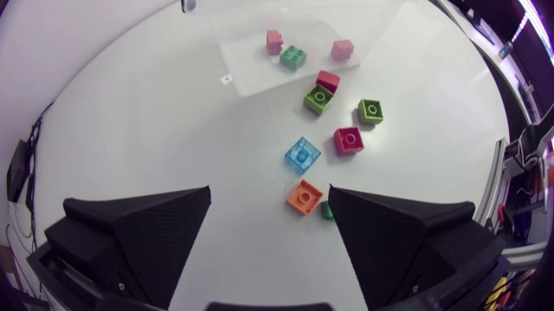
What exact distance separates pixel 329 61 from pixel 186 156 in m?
0.252

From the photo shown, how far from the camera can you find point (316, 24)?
184 millimetres

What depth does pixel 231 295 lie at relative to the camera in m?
0.188

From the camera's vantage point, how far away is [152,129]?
26.9cm

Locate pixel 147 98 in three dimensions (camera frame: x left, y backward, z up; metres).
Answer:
(0.211, -0.290, 0.075)

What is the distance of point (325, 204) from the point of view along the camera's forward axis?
0.224 m

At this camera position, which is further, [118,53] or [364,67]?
[118,53]

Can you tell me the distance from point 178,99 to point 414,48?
20.65 inches

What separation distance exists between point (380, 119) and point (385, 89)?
87mm

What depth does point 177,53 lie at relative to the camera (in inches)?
12.83

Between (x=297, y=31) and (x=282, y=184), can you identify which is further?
(x=282, y=184)

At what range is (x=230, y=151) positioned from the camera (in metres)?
0.255

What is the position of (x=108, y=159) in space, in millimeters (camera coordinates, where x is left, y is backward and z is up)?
(272, -251, -32)

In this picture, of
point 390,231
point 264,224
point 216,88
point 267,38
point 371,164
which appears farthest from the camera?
point 216,88

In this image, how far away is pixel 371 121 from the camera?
255 millimetres

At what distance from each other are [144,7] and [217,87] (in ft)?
1.310

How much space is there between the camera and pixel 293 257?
20.7 cm

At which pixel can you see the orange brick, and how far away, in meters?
(304,196), 0.220 meters
